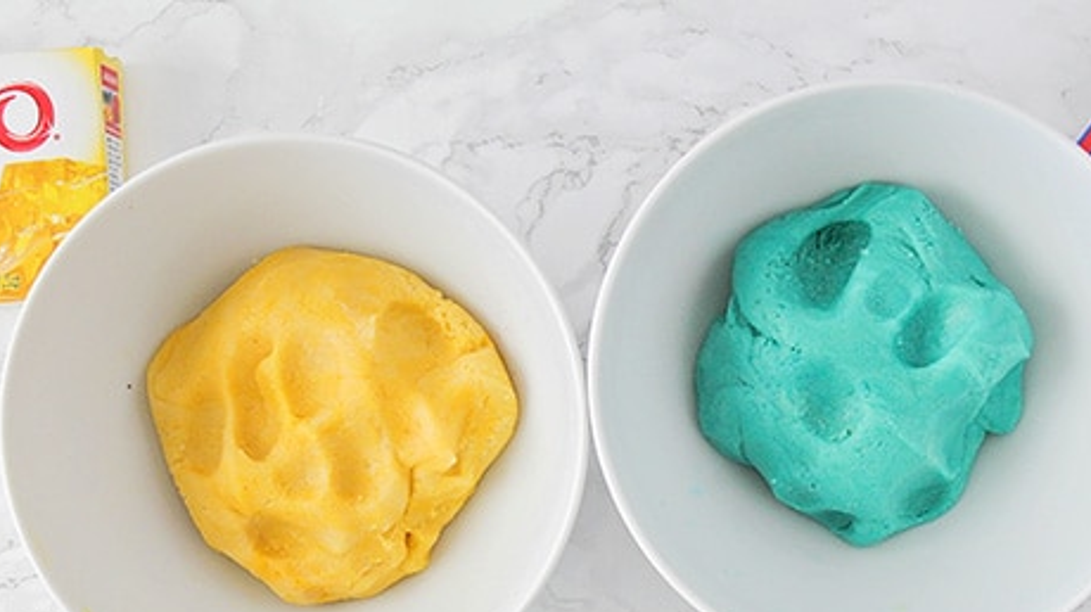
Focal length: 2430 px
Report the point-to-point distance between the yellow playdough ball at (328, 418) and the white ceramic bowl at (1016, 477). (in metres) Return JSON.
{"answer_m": 0.188}
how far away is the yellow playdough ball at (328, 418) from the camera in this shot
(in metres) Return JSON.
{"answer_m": 0.645}
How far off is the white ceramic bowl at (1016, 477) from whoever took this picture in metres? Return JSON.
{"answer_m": 0.669}
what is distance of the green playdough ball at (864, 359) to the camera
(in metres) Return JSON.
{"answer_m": 0.644}
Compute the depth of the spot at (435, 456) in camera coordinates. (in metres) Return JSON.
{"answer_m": 0.646}
